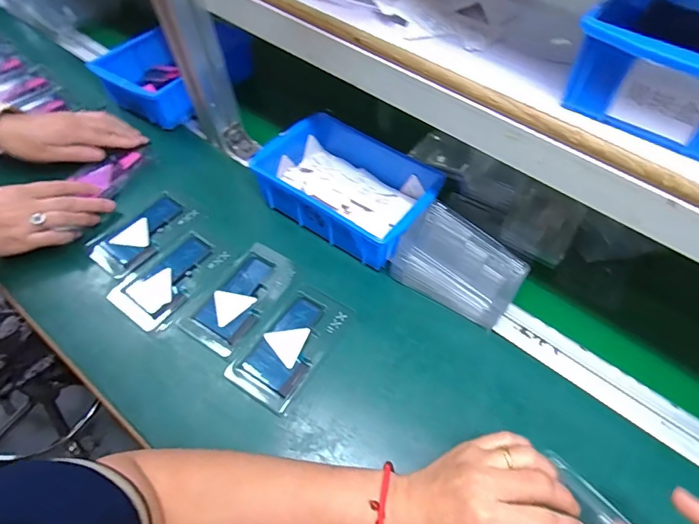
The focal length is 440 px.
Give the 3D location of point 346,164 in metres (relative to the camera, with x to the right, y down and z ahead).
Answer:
(-0.004, -0.130, 0.585)

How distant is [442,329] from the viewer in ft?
1.53

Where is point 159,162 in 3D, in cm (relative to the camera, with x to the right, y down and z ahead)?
(-25.8, -13.5, 62.3)

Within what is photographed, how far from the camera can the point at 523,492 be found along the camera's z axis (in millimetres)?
284

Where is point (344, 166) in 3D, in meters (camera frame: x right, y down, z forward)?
(-0.005, -0.126, 0.581)

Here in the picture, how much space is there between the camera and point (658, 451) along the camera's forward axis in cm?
39.2

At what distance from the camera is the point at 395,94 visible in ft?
1.42

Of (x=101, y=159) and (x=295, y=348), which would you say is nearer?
(x=295, y=348)

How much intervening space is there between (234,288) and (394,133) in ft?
1.80

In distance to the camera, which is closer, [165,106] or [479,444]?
[479,444]

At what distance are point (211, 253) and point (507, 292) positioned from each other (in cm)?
33.5

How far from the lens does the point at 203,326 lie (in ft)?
1.55

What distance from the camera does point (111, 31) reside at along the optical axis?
31.78 inches

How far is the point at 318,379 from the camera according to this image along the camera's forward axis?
433 mm

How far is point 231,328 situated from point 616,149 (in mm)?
385

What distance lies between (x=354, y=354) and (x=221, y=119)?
0.36 metres

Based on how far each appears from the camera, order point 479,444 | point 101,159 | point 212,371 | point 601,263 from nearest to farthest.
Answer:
point 479,444 → point 212,371 → point 601,263 → point 101,159

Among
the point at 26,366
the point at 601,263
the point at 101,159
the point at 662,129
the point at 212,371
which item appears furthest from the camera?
the point at 26,366

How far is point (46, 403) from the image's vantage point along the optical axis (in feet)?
3.61

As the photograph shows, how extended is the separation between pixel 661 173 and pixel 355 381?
0.31 metres

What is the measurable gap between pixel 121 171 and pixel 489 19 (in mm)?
487

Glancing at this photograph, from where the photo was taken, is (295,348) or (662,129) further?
(295,348)

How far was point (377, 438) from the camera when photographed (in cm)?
40.5
